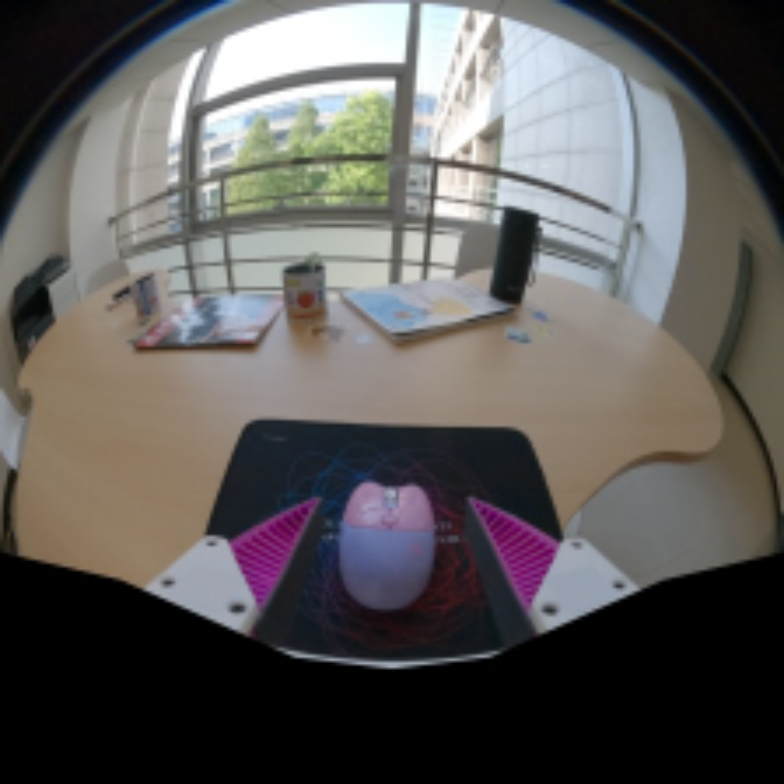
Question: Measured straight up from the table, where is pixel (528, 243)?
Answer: Roughly 14.1cm

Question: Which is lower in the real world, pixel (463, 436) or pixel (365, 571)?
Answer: Pixel (463, 436)

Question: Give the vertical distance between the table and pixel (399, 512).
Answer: Roughly 3.7cm

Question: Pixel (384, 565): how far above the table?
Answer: Roughly 4.0cm

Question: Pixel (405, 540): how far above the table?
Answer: Roughly 4.0cm

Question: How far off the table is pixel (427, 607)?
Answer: Roughly 0.0cm

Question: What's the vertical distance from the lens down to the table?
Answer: Roughly 22.8cm

